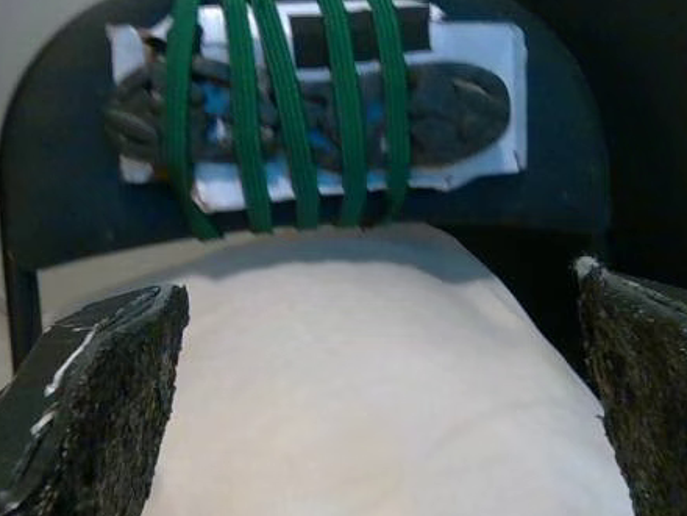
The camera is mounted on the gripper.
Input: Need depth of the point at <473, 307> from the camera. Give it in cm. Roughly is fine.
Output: 43
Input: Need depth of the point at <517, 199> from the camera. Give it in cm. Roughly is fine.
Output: 46
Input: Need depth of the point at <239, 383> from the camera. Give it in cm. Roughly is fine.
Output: 34
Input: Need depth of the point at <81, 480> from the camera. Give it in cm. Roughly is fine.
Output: 7
